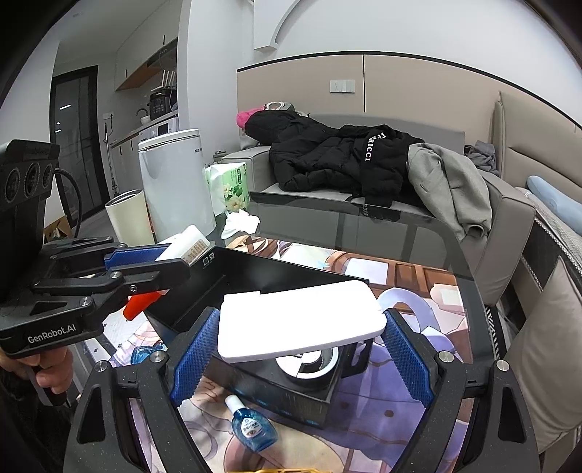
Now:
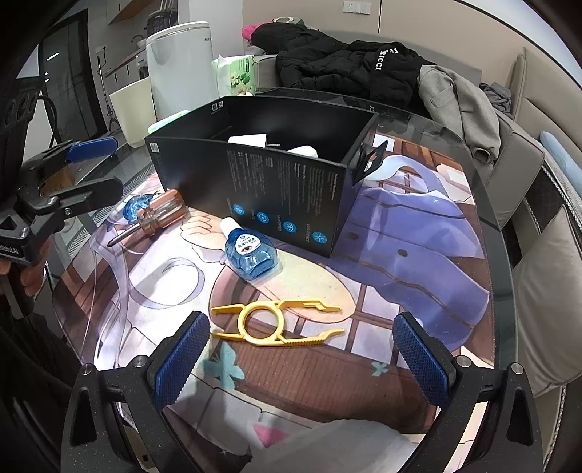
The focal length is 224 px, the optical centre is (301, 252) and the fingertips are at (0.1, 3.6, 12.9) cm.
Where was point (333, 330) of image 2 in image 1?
out of view
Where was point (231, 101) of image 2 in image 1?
[223, 251]
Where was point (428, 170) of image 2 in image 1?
[421, 300]
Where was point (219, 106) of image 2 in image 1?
[210, 259]
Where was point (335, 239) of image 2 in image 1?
[327, 413]
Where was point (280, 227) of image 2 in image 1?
[278, 410]
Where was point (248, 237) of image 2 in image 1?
[251, 421]
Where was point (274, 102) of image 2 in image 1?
[267, 262]
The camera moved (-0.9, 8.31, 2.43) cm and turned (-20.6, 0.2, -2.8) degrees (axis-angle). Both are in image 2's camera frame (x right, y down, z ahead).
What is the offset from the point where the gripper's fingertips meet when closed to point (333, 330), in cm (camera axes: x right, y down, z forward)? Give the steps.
In image 1: out of view, so can't triangulate
Depth ~ 11.9 cm
Right of the camera ~ 1.8 cm
Down from the camera ~ 4.3 cm
From the fingertips = (right, down, depth) - fingertips = (1.8, 4.3, 11.9) - (0.1, 3.6, 12.9) = (1.7, 0.7, -1.0) cm
Would the fingertips close on that exact spot? yes
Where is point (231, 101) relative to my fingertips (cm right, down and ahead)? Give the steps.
In image 1: (223, 251)
Lens distortion: too large to triangulate
Depth ~ 20.6 cm
Right of the camera ~ -8.0 cm
Down from the camera ~ -17.4 cm
From the fingertips = (right, down, depth) - fingertips = (-8.0, -17.4, 20.6) - (0.1, 3.6, 12.9) = (-8.1, -21.0, 7.7) cm
Would the fingertips close on that exact spot? no
